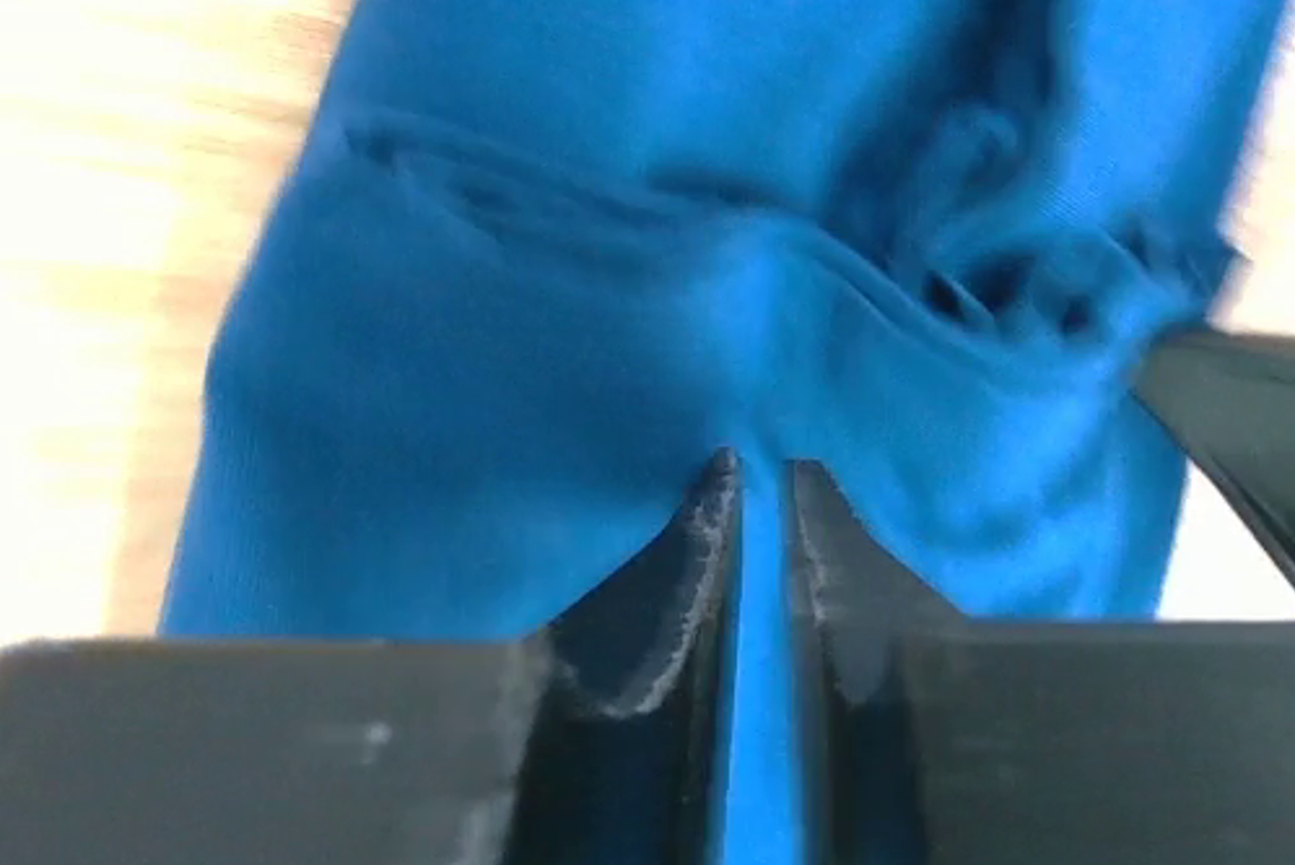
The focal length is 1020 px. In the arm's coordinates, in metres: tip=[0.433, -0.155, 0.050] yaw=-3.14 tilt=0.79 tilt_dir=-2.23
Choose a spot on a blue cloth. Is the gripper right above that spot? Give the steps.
Blue cloth: pixel (790, 94)
Where the gripper would land: (723, 446)
Gap right in the picture ≈ 0.015 m
Gap up in the picture ≈ 0.053 m
Picture right, in the arm's axes = (cos(yaw), sin(yaw)) = (cos(-3.14), sin(-3.14)) = (-1.000, -0.002)
Picture up, in the arm's axes = (-sin(yaw), cos(yaw)) = (0.002, -1.000)
Move = gap right × picture right + gap up × picture up = 0.015 × (-1.000, -0.002) + 0.053 × (0.002, -1.000) = (-0.015, -0.053) m
Target = tip + move = (0.433, -0.155) + (-0.015, -0.053) = (0.418, -0.208) m
Distance to move = √((-0.015)² + (-0.053)²) = 0.055 m
Lined up (within 0.02 m)? 0.055 ≥ 0.02, so no
